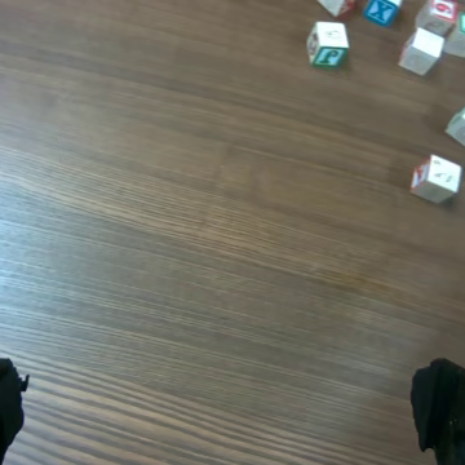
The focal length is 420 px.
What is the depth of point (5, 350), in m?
0.31
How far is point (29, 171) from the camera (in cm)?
36.0
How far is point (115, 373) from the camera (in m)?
0.32
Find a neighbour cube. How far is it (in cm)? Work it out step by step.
Pixel: (437, 175)
Endpoints: (414, 170), (457, 188)
Span in the image = sqrt((457 - 414)^2 + (188 - 170)^2) = 47 px
True span: about 4.1 cm
Depth = focal length * true span / span in the image = 420 * 4.1 / 47 = 36.6 cm
